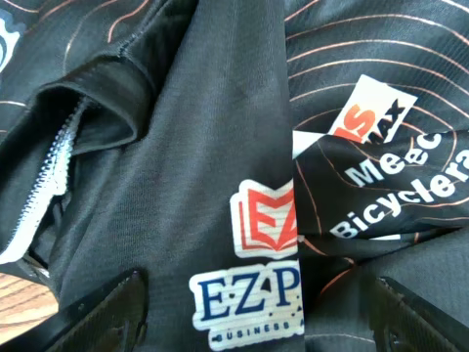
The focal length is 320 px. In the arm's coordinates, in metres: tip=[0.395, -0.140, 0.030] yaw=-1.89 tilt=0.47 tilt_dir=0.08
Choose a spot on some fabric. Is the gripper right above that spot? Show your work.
Fabric: pixel (424, 162)
Where the gripper would land: (259, 282)
Error right in the image ≈ 0.050 m
Error up in the image ≈ 0.039 m
Image right, in the arm's axes = (cos(yaw), sin(yaw)) = (cos(-1.89), sin(-1.89)) = (-0.314, -0.949)
Image up, in the arm's axes = (-sin(yaw), cos(yaw)) = (0.949, -0.314)
Move = error right × image right + error up × image up = 0.050 × (-0.314, -0.949) + 0.039 × (0.949, -0.314) = (0.021, -0.060) m
Goal = tip + move = (0.395, -0.140) + (0.021, -0.060) = (0.416, -0.200) m
Distance to move = √(0.021² + (-0.060)²) = 0.064 m
Lined up (within 0.02 m)? 0.064 ≥ 0.02, so no
